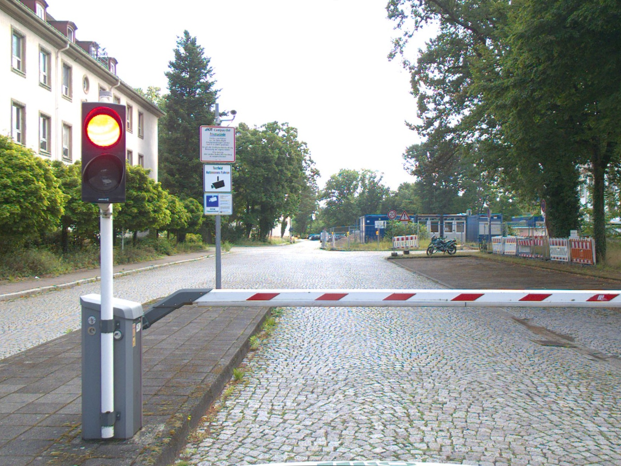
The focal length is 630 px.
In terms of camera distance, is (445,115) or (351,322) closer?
(351,322)

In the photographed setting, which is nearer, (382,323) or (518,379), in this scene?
(518,379)

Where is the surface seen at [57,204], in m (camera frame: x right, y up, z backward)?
(-8.82, 0.97, -22.19)

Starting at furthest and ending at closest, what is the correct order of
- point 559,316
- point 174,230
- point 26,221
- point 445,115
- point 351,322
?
point 174,230 → point 445,115 → point 26,221 → point 559,316 → point 351,322

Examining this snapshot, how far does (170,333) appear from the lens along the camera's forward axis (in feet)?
28.6

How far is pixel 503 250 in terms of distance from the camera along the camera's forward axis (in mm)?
38198

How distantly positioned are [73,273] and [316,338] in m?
18.3

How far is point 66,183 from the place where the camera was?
85.7ft

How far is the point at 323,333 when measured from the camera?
9.95 meters

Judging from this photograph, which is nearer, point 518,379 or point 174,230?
point 518,379

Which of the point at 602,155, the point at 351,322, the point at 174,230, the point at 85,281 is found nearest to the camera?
the point at 351,322

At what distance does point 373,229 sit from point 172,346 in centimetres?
5198

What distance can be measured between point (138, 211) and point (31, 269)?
978 cm

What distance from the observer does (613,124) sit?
18.4 m

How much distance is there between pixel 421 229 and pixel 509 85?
41.9 m

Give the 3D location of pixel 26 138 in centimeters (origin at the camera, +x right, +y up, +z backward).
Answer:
(-1459, 463, -3272)

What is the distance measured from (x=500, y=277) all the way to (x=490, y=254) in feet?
59.0

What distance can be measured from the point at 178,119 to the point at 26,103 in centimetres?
2111

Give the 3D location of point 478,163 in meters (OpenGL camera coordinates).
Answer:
(10.18, 4.02, -37.52)

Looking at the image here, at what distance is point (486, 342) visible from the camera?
961 centimetres

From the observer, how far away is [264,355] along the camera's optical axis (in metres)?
8.04

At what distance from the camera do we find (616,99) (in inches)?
596

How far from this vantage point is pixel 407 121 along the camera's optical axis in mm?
47250
